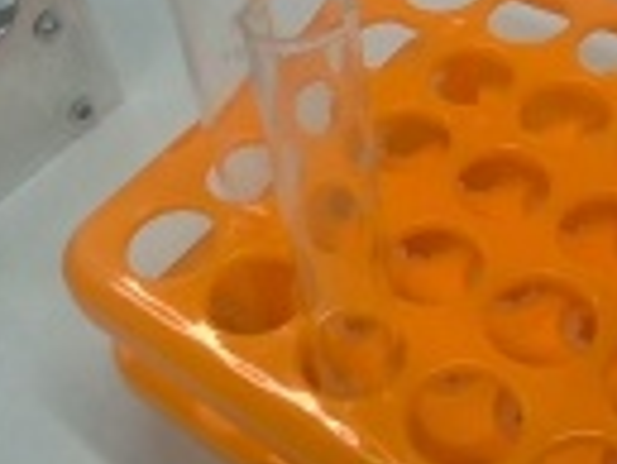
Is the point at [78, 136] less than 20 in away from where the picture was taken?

yes

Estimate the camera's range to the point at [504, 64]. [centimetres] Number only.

21

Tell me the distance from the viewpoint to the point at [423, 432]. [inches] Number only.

7

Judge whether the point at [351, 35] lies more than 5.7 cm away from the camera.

yes

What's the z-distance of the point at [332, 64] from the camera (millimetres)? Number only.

130

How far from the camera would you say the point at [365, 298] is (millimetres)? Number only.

162

